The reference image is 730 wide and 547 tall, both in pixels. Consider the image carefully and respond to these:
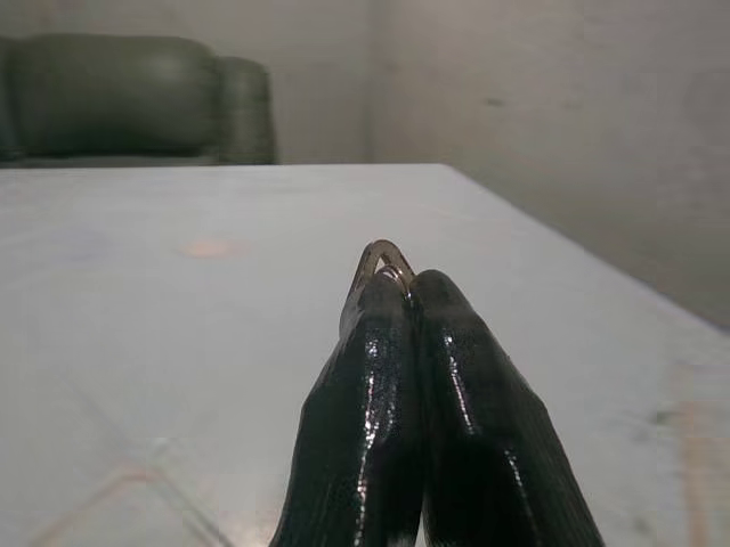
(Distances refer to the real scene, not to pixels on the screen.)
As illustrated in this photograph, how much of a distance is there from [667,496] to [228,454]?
179 millimetres

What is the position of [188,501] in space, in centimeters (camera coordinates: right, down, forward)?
(-6.6, 8.7, 17.3)

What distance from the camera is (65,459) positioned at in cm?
19.3

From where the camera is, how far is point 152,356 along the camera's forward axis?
26.3 centimetres

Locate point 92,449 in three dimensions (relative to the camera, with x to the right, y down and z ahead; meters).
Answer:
(-0.117, 0.077, 0.198)

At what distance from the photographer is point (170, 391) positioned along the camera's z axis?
23.4cm

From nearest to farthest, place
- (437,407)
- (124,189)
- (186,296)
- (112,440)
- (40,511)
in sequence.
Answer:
(437,407)
(40,511)
(112,440)
(186,296)
(124,189)

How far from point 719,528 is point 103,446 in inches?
9.72

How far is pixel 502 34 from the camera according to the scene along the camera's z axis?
2.725 ft

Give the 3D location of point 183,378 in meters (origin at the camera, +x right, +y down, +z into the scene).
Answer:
(-0.096, 0.057, 0.243)

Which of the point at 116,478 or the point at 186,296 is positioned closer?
the point at 116,478

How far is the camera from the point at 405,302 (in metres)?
0.08

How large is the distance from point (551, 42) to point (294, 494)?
0.89m

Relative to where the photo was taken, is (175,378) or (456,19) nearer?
(175,378)

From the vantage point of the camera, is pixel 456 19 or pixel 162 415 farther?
pixel 456 19

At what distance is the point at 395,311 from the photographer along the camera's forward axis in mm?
77

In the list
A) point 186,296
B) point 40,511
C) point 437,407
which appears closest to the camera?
point 437,407

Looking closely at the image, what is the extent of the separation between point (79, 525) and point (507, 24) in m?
0.92

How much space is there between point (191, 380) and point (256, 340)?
0.05 metres

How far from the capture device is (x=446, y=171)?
2.570 feet

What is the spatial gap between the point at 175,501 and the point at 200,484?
0.01 meters

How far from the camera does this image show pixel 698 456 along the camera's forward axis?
201 mm

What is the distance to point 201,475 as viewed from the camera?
0.18 metres
